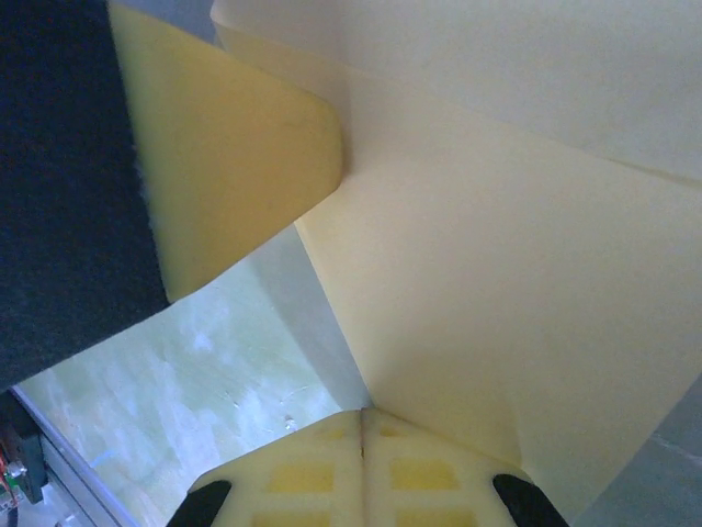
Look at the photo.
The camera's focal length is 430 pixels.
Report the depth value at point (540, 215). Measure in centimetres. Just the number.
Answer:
6.3
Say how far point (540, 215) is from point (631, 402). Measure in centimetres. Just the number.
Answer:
3.0
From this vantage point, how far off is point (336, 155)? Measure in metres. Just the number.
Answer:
0.077
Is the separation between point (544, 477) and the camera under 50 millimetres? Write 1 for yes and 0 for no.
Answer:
0
